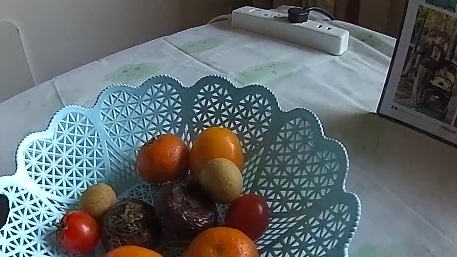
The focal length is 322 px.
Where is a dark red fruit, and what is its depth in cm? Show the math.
Location: (249, 214)
Edges: (229, 204), (268, 224)
Size in pixels = √((268 − 229)² + (224 − 204)²) = 44 px
Physical size ≈ 2.6 cm
Distance from the camera = focal length × physical size ÷ size in pixels = 322 × 2.6 ÷ 44 = 19.0 cm
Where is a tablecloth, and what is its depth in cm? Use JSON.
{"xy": [452, 246], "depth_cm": 19.6}
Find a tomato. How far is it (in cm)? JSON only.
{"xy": [79, 230], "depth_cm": 17.3}
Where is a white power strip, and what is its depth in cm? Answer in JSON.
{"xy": [290, 29], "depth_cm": 43.4}
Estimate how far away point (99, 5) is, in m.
0.594
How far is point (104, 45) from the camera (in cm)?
65.9
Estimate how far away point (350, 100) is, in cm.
33.0
